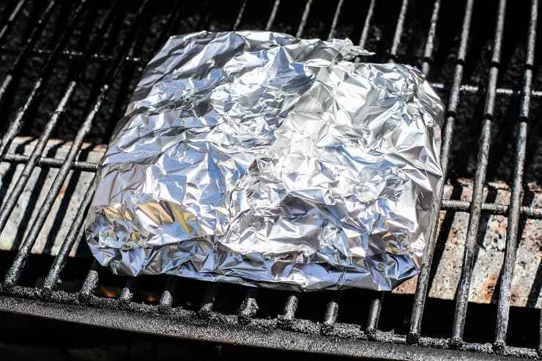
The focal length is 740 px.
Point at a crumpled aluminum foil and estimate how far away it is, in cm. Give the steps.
Pixel: (270, 166)
Edges: (100, 175), (437, 157)
Apparent span = sqrt((437 - 100)**2 + (175 - 157)**2) = 337 px
Real span ~ 21.5 cm
Depth = focal length * real span / apparent span = 740 * 21.5 / 337 = 47.2 cm
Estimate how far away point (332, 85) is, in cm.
50.6
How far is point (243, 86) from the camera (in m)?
0.52
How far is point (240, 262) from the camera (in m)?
0.45
